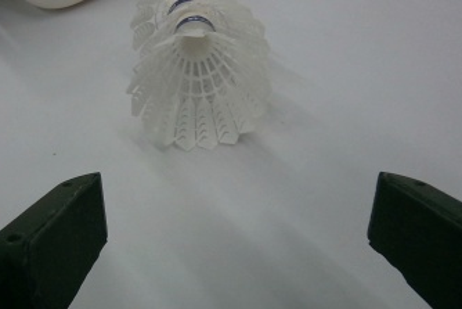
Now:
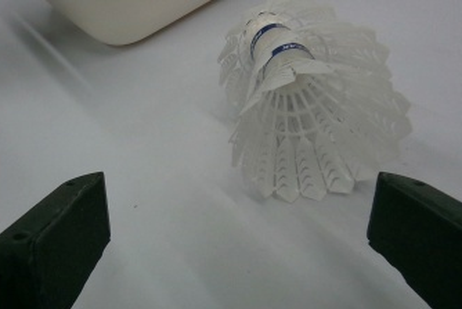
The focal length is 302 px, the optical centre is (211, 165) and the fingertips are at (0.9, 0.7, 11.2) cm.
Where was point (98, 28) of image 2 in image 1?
out of view
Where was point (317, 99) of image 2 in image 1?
[217, 66]
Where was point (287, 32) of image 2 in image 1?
[195, 6]
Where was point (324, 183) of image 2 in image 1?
[216, 136]
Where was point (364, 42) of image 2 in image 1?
[249, 19]
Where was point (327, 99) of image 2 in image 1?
[223, 66]
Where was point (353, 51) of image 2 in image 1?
[245, 27]
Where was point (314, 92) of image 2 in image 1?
[215, 60]
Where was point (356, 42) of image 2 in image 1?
[245, 18]
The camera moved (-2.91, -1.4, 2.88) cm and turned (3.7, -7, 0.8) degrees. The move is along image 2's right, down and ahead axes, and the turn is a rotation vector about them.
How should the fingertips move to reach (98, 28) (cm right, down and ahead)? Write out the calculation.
Same point in image 1: out of view, so can't triangulate
Depth ~ 21.7 cm
Right of the camera ~ -8.1 cm
Down from the camera ~ -10.0 cm
Offset = (right, down, depth) - fingertips = (-8.1, -10.0, 21.7) - (0.9, 0.7, 11.2) = (-9.0, -10.7, 10.5) cm
Would the fingertips close on that exact spot? no
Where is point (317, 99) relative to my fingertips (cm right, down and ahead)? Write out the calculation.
Same point in image 1: (217, 66)
Lens distortion: small
Without the rotation = (217, 66) rotated by (-3.7, 7, -0.8) degrees = (252, 86)
Parallax in x = 252 - 317 = -65 px
Pixels from centre = 252 - 211 = 41 px
Depth = (focal length * move right - pixels from centre * move ahead) / parallax = (302 * (-2.91) - 41 * 2.88) / (-65) = (-878.82 - 118.08) / (-65) = -996.9 / (-65) = 15.3 cm
Right of the camera = (x - centre x) * depth / focal length = (317 - 211) * 15.3 / 302 = 5.4 cm
Down from the camera = (y - centre y) * depth / focal length = (99 - 165) * 15.3 / 302 = -3.3 cm
Offset = (right, down, depth) - fingertips = (5.4, -3.3, 15.3) - (0.9, 0.7, 11.2) = (4.5, -4.0, 4.1) cm
Would the fingertips close on that exact spot? no
